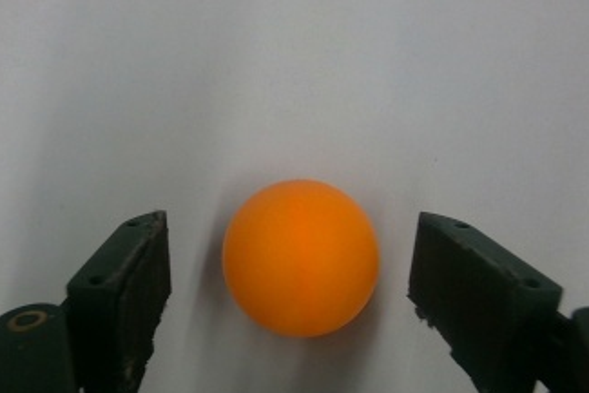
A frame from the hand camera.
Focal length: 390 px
To fit around the orange ball, the fingers should spread 4 cm.
